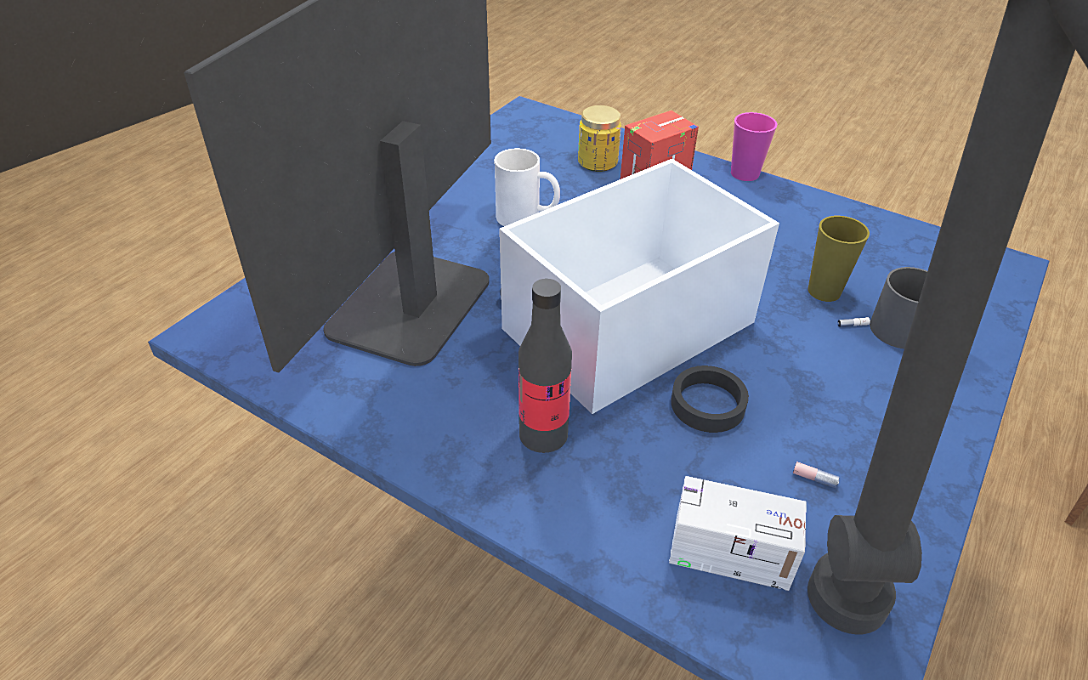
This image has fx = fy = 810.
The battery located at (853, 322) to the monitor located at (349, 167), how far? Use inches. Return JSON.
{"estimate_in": 28.3}
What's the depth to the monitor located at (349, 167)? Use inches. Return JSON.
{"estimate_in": 36.1}
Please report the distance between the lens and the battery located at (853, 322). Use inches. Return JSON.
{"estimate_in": 45.0}
